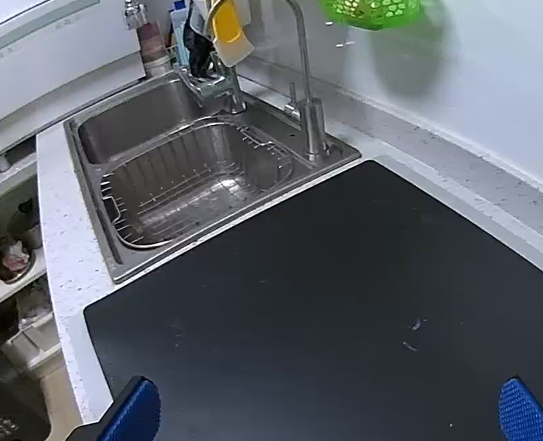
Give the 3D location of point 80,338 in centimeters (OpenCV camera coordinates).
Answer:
(-22.9, 13.0, 43.4)

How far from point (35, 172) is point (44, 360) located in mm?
773

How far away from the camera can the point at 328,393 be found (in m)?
0.331

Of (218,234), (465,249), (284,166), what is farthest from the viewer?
(284,166)

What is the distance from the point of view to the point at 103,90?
1085 mm

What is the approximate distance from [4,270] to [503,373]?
1.482 meters

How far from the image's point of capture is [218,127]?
80.9 centimetres

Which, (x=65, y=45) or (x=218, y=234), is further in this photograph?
(x=65, y=45)

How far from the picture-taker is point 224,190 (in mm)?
859

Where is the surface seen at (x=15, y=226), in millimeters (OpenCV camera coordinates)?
(-940, -8, 1290)

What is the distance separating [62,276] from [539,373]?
23.27 inches

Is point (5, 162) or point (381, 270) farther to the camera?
point (5, 162)

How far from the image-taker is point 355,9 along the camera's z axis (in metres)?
0.428

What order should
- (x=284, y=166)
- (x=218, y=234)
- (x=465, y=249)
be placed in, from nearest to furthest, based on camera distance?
(x=465, y=249), (x=218, y=234), (x=284, y=166)

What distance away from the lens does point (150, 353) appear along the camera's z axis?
15.66 inches

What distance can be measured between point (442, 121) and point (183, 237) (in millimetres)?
378

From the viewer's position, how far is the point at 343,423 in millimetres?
307

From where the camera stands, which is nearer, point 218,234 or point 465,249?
point 465,249

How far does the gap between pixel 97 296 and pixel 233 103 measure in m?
0.487

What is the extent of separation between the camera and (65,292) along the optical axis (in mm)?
500

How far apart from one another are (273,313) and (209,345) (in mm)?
72

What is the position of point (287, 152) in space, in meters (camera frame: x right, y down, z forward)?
(0.025, -0.112, 0.668)

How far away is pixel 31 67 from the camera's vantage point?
907 millimetres
